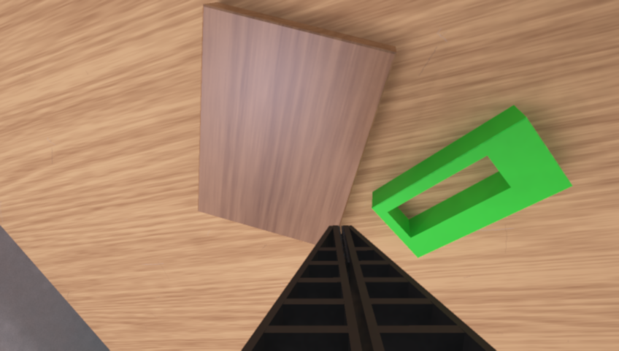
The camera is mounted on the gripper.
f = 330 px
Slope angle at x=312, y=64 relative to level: 0°
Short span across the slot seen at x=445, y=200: 0.9 inches
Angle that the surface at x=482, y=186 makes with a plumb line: 0°
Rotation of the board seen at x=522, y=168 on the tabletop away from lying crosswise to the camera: 43°
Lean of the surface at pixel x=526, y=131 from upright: 90°
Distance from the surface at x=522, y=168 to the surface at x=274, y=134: 4.8 inches
